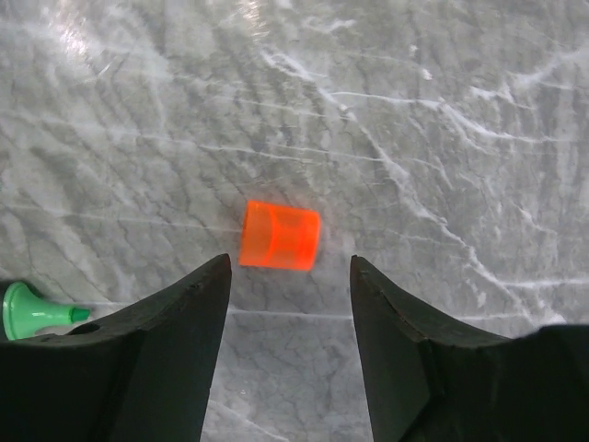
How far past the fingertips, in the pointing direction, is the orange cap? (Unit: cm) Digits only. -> 0.8
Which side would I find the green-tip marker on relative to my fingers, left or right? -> left
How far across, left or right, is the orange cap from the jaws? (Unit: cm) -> 0.4 to the left
